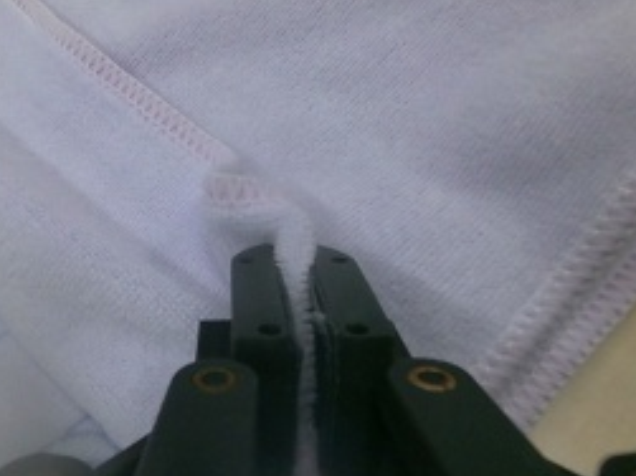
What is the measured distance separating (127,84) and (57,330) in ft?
0.222

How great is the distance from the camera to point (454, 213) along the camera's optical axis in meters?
0.108

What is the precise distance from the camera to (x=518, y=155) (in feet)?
0.366

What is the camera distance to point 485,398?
69 mm

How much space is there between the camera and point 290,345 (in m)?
0.077

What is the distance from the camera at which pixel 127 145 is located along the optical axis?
0.128 m

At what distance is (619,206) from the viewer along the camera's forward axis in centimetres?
10.6

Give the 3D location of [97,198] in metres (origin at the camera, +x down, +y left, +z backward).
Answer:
(-0.009, 0.051, -0.121)

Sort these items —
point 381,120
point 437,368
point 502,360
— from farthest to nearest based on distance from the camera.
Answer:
point 381,120, point 502,360, point 437,368

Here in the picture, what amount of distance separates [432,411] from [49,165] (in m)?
0.108

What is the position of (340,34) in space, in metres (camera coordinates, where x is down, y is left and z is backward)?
(-0.048, -0.005, -0.134)

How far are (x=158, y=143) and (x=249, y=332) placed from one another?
6.8 cm

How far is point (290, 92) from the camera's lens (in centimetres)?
13.1

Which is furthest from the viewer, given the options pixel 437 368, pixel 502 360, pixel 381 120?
pixel 381 120

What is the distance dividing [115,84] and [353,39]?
0.201 feet

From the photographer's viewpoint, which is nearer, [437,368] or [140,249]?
[437,368]

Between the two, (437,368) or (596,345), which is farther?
(596,345)

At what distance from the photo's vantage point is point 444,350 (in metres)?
0.102

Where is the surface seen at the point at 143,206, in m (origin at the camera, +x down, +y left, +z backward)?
(-0.007, 0.039, -0.118)

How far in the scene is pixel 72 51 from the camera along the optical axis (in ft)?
0.485

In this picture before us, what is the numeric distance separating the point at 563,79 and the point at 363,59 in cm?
4.1

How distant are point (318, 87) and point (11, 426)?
0.100 meters
